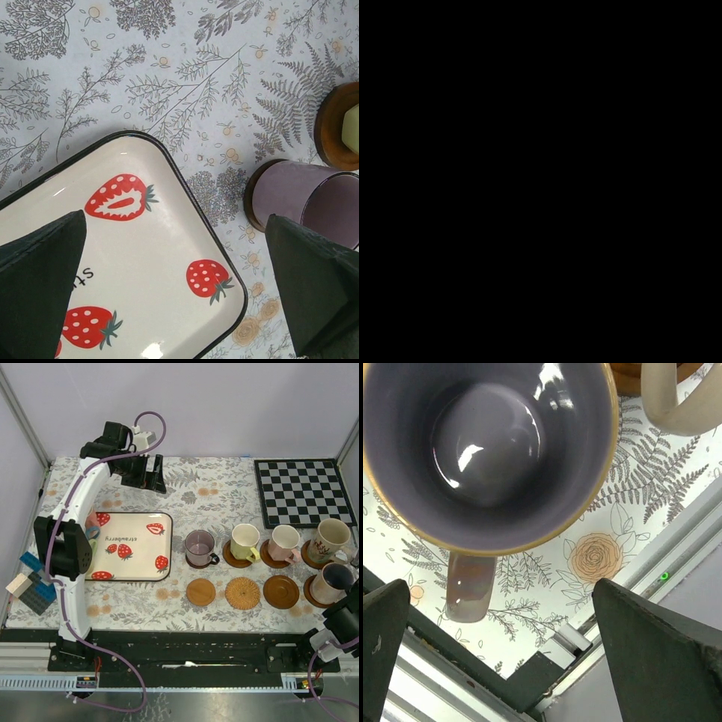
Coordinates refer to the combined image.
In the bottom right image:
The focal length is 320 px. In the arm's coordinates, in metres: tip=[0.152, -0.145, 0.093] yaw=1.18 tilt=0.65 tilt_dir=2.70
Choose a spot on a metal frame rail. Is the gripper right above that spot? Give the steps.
Metal frame rail: at (705, 505)
Where the gripper would land: (496, 542)
Gap right in the picture ≈ 0.169 m
Gap up in the picture ≈ 0.025 m
Picture right, in the arm's axes = (cos(yaw), sin(yaw)) = (cos(1.18), sin(1.18)) = (0.381, 0.925)
Picture up, in the arm's axes = (-sin(yaw), cos(yaw)) = (-0.925, 0.381)
Move = gap right × picture right + gap up × picture up = 0.169 × (0.381, 0.925) + 0.025 × (-0.925, 0.381) = (0.041, 0.166) m
New position = tip + move = (0.152, -0.145) + (0.041, 0.166) = (0.193, 0.021) m
Length of the move = √(0.041² + 0.166²) = 0.171 m
Lined up (within 0.02 m)? 0.171 ≥ 0.02, so no
